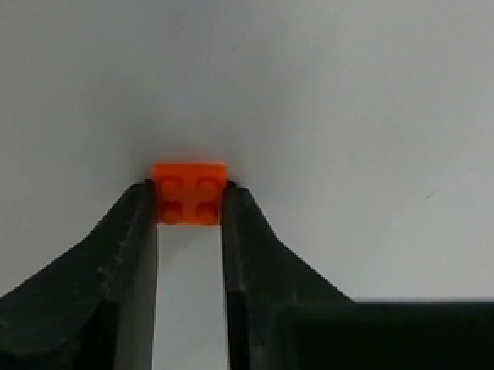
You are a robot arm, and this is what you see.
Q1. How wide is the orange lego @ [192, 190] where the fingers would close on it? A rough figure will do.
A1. 14 mm.

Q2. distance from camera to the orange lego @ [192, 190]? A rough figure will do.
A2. 144 mm.

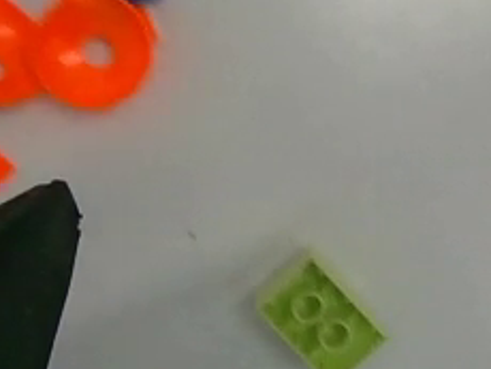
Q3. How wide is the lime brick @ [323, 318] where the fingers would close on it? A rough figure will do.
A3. 31 mm.

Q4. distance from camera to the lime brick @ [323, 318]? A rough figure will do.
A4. 341 mm.

